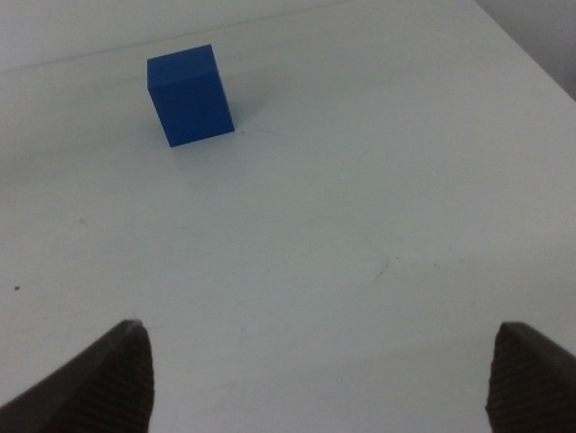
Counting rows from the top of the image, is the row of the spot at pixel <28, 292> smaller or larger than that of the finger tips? The row number is smaller for the spot at pixel <28, 292>.
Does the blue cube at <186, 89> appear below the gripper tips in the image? No.
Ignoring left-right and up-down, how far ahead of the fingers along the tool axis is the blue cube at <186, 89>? Estimated 0.311 metres.
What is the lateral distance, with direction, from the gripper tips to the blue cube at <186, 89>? 0.084 metres to the left, approximately.
